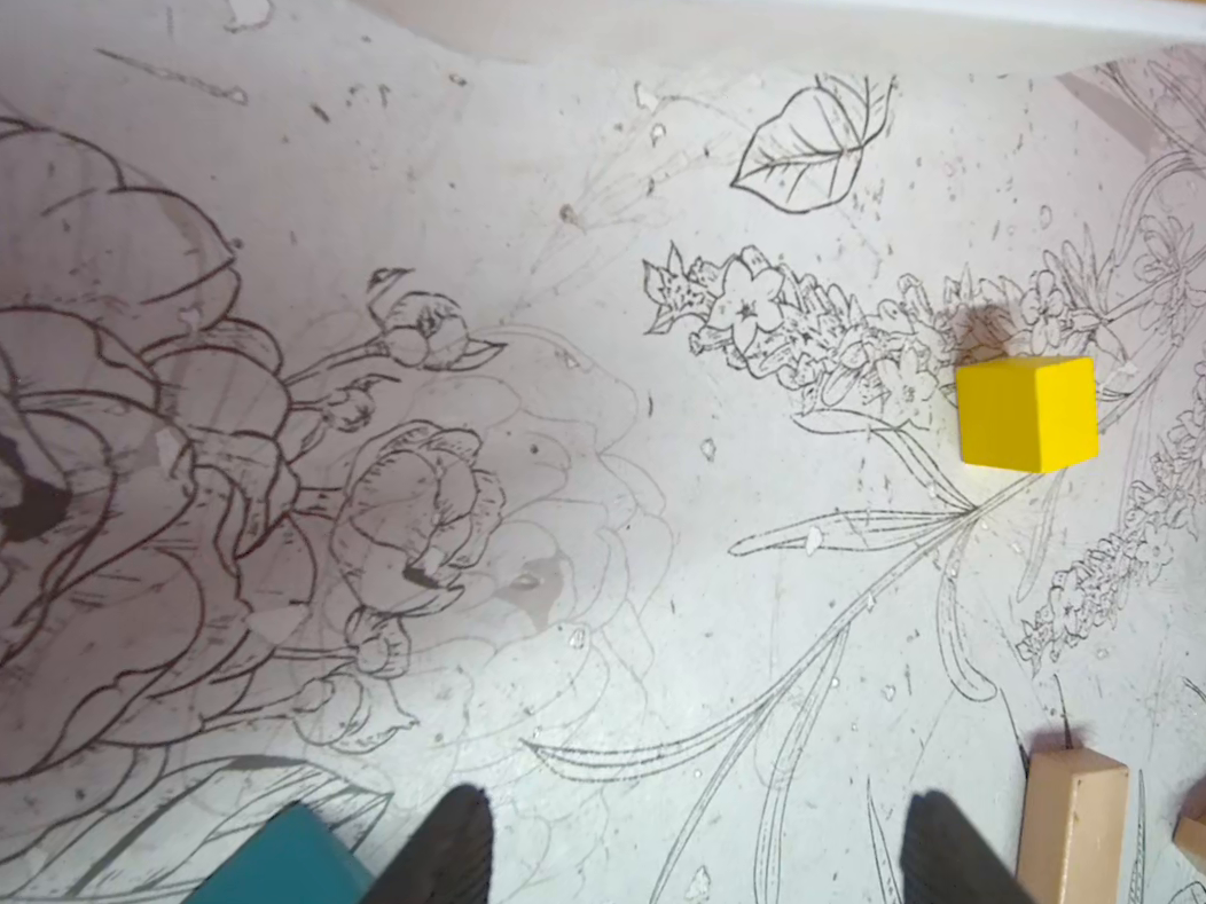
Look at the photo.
What gripper opening do I need for the plain yellow cube @ [1027, 408]?
1. 1.7 cm
2. 3.4 cm
2
Camera distance of the plain yellow cube @ [1027, 408]?
1. 9.5 cm
2. 39.2 cm
3. 19.3 cm
3
